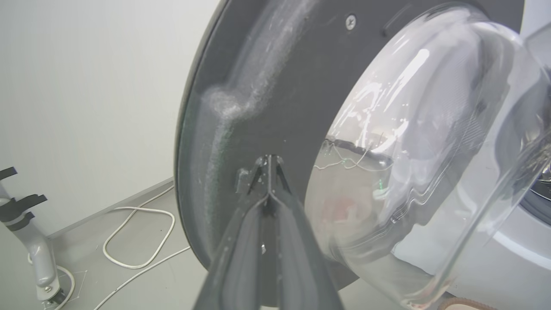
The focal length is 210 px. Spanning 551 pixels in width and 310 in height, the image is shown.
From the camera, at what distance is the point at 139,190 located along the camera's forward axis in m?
0.849

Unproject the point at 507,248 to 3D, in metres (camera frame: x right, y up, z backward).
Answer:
(0.477, -0.205, -0.404)

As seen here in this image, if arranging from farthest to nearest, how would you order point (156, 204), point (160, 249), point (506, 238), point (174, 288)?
1. point (156, 204)
2. point (160, 249)
3. point (174, 288)
4. point (506, 238)

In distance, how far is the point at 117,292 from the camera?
58.7 cm

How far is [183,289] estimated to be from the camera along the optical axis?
592mm

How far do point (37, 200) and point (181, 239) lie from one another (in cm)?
45.1

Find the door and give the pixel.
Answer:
[280,108]

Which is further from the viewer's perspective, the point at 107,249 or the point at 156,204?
the point at 156,204

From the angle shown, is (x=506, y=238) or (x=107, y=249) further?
(x=107, y=249)

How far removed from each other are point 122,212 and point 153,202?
0.399 ft

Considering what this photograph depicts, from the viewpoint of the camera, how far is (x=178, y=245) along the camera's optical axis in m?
0.716

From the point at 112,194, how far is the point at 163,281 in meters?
0.394

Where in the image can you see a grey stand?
[35, 254]

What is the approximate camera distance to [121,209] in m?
0.875

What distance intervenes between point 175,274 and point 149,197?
0.433m

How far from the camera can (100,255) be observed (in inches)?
27.16

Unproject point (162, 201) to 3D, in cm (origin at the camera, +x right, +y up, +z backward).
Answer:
(-48.1, -23.0, -91.1)

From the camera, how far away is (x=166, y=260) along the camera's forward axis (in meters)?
0.668

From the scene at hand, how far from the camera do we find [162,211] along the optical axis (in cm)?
85.8
